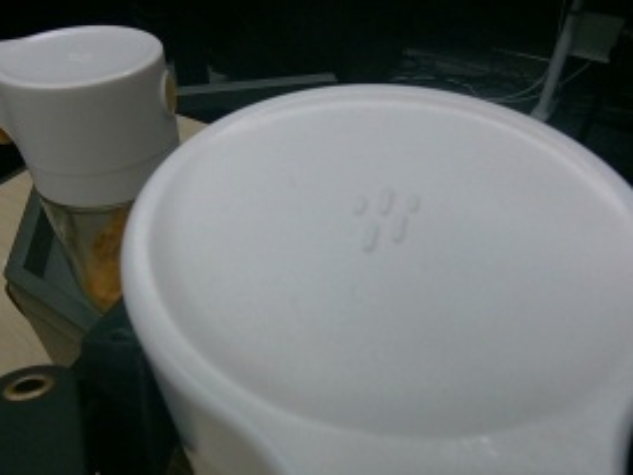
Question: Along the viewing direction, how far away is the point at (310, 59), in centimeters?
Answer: ~200.0 cm

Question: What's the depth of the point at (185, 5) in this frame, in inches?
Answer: ~54.0 in

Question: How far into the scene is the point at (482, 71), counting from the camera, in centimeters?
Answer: ~251.9 cm

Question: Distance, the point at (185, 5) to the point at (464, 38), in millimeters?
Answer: ~1727 mm

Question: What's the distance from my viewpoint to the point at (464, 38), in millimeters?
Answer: ~2628 mm

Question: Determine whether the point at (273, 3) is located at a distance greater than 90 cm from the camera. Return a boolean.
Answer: True

